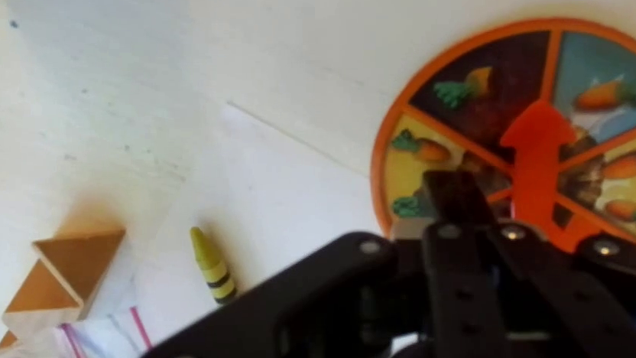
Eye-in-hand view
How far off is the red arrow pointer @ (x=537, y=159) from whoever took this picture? 15.9 cm.
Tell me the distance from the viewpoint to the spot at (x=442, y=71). 15.4 cm.
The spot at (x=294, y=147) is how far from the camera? 16.9 cm.
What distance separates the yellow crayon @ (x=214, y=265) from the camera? 18.3 cm.
